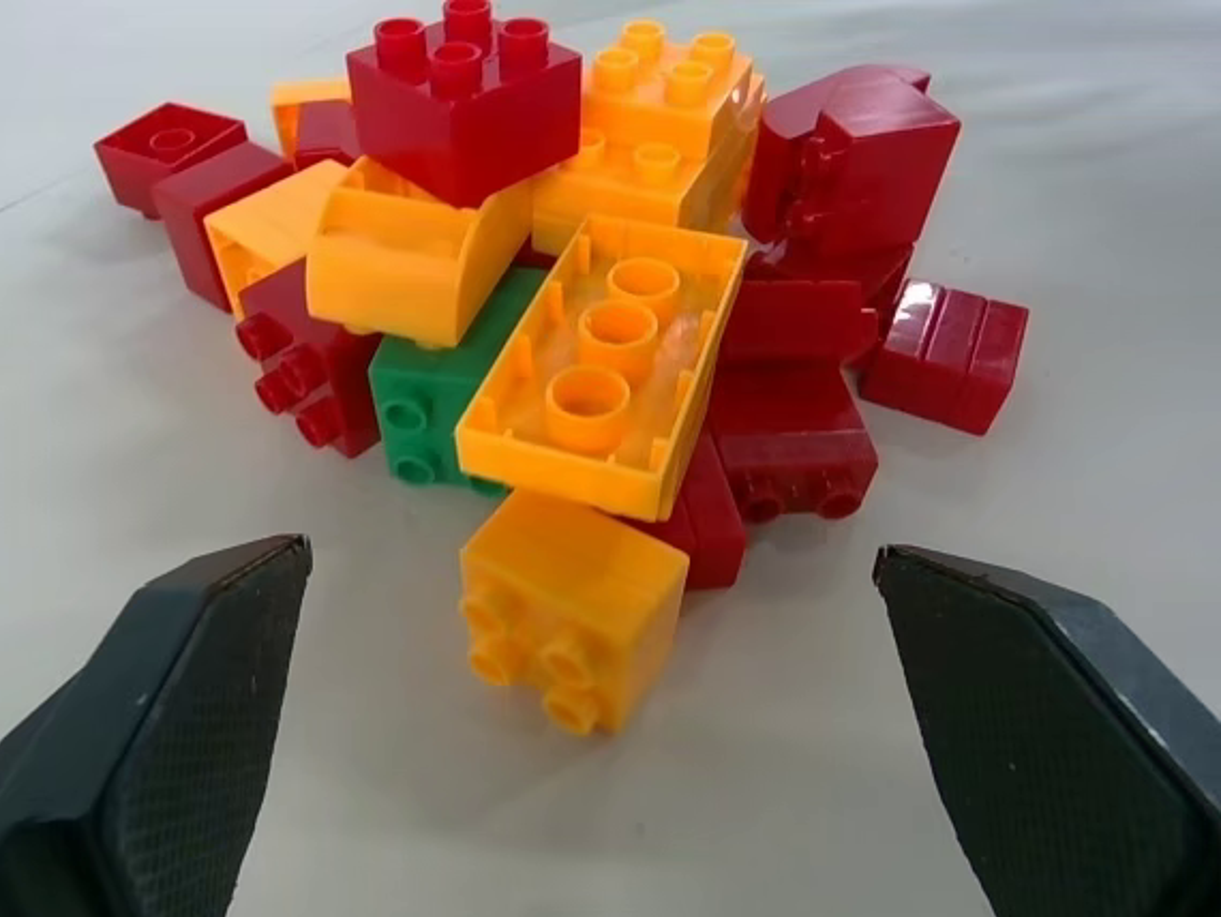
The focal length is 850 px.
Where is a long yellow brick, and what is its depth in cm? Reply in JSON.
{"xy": [603, 371], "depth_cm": 12.3}
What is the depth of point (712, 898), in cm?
11.4
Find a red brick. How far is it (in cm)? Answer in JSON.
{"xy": [311, 376], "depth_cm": 16.2}
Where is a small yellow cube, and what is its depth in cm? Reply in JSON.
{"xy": [566, 607], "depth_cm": 12.3}
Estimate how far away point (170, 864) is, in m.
0.064
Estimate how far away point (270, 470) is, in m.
0.176
